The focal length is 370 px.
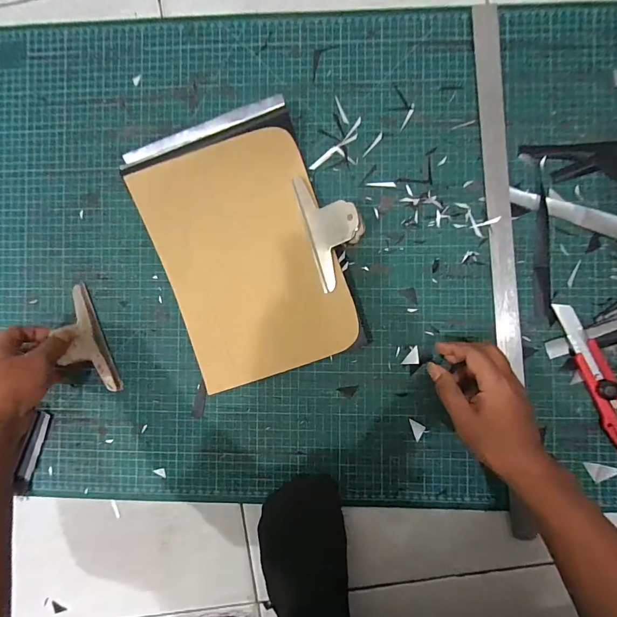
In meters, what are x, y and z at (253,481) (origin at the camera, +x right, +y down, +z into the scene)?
(-0.067, 0.212, 0.449)

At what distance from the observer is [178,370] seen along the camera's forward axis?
0.456m

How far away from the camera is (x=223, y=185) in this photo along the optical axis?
16.76 inches

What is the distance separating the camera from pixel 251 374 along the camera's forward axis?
447mm

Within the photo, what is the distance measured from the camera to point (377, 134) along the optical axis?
0.447 metres

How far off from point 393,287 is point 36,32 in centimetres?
56.2

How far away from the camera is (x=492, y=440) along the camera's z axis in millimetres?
340

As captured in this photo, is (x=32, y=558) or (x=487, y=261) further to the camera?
(x=32, y=558)

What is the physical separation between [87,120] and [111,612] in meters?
0.637

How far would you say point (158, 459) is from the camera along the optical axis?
45.5cm

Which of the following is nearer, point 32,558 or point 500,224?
point 500,224

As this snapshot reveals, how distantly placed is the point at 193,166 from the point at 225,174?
0.036 metres

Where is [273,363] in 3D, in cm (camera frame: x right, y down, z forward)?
(-4.2, 6.7, 44.7)

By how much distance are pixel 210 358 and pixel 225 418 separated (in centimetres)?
7.7

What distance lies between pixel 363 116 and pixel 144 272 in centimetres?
33.2

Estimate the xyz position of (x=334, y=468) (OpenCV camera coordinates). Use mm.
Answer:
(31, 192, 440)

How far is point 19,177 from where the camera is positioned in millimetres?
470

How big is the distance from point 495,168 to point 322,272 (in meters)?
0.239

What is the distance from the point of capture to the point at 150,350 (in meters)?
0.460

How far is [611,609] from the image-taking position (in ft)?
0.855
